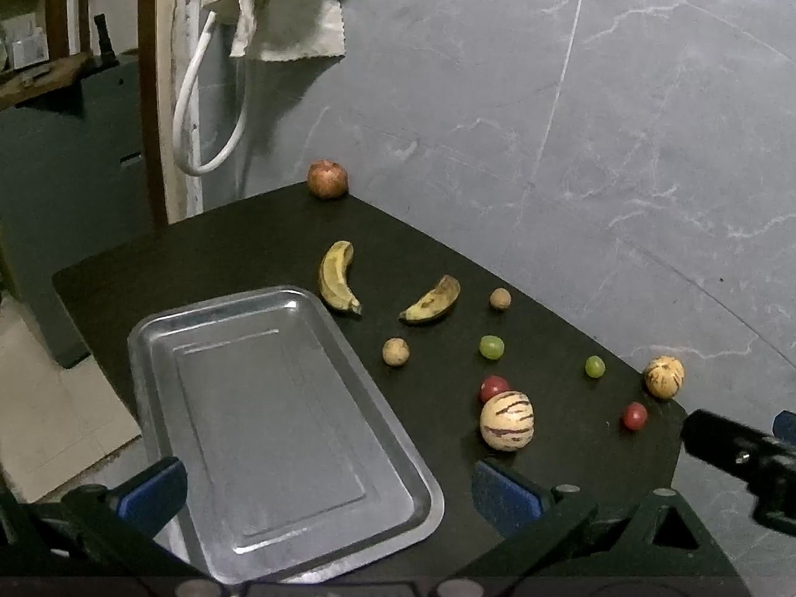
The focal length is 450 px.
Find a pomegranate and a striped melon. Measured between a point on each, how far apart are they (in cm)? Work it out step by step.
Pomegranate: at (327, 179), depth ~ 66.0 cm
Striped melon: at (505, 420), depth ~ 35.5 cm
Gap across the image ~ 36.2 cm
Depth gap = 66.0 - 35.5 = 30.5 cm
Straight-line distance = sqrt(gap across the image**2 + depth gap**2) = sqrt(36.2**2 + 30.5**2) = 47.3 cm
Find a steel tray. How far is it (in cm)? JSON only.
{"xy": [264, 405], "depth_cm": 39.7}
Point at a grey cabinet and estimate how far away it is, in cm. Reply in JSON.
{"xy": [42, 189], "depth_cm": 92.9}
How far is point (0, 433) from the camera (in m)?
1.099
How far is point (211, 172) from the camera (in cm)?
88.4
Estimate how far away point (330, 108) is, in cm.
65.5
